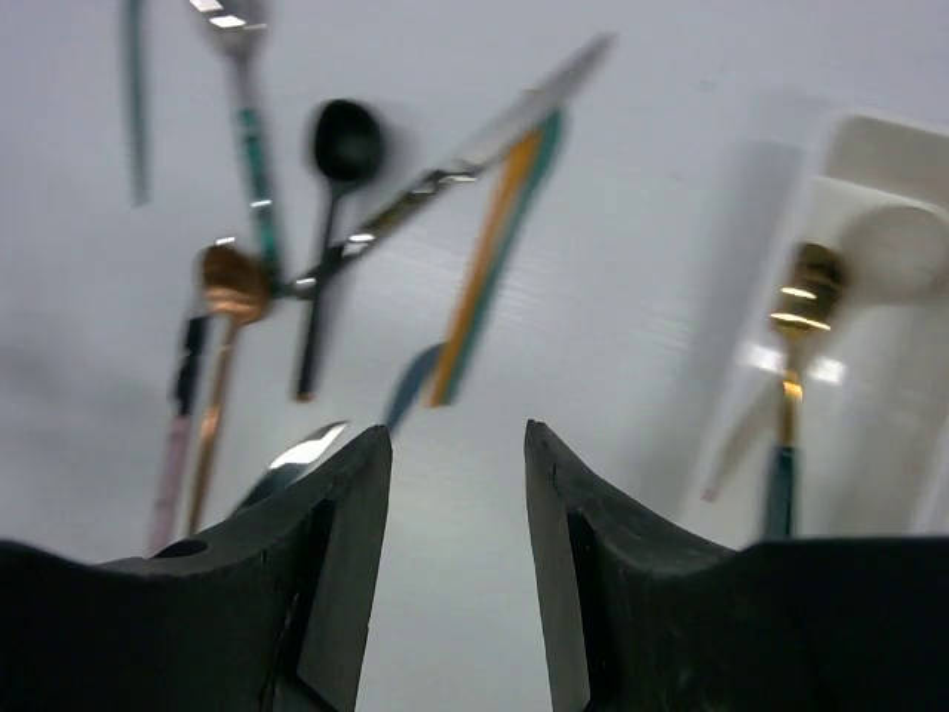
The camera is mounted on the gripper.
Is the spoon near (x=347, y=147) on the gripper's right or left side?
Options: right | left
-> left
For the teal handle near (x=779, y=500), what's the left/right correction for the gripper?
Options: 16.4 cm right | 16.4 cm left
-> 16.4 cm right
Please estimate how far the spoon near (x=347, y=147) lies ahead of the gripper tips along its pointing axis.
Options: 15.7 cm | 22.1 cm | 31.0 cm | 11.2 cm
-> 22.1 cm
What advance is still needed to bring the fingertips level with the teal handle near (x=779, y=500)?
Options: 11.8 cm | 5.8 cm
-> 5.8 cm
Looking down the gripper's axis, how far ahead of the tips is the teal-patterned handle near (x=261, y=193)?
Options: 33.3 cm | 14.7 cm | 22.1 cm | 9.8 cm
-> 22.1 cm
